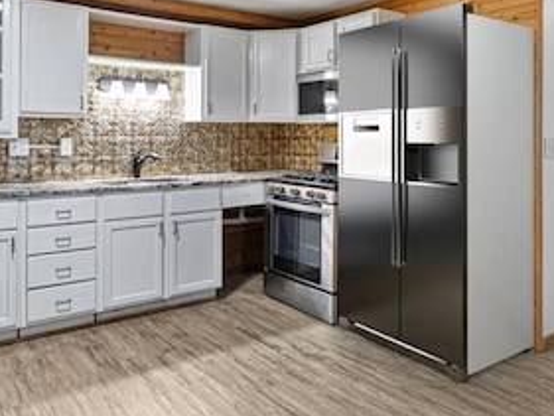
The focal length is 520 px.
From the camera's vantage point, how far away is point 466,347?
9.41 ft

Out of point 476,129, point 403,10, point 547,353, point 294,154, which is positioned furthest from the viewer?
point 294,154

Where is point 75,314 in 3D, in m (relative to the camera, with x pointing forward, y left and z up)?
(3.37, 1.32, -0.68)

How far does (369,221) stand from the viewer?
3.27m

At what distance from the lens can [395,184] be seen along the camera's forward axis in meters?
3.08

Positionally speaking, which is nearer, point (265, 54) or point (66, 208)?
point (66, 208)

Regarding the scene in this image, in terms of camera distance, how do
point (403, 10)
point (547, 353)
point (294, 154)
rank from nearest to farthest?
point (547, 353) < point (403, 10) < point (294, 154)

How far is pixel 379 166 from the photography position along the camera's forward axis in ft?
10.4

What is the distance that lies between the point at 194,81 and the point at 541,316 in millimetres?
2984

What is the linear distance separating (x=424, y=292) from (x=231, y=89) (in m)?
2.32

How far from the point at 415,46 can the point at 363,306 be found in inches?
63.7

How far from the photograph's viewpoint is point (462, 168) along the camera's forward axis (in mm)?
2774

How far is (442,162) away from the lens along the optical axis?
291cm

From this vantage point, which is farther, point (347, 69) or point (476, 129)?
point (347, 69)

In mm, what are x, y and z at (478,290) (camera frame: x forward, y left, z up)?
(2905, -1049, -415)

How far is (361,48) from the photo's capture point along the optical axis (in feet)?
10.5

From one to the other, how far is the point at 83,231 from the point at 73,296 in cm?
42

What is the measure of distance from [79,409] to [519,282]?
2478 millimetres

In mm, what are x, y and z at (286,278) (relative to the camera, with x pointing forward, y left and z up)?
(4020, -55, -512)

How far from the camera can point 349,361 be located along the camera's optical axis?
3097 mm

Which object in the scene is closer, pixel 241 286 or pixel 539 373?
pixel 539 373

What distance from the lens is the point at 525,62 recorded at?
3.05m

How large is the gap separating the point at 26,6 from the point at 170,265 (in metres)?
2.04
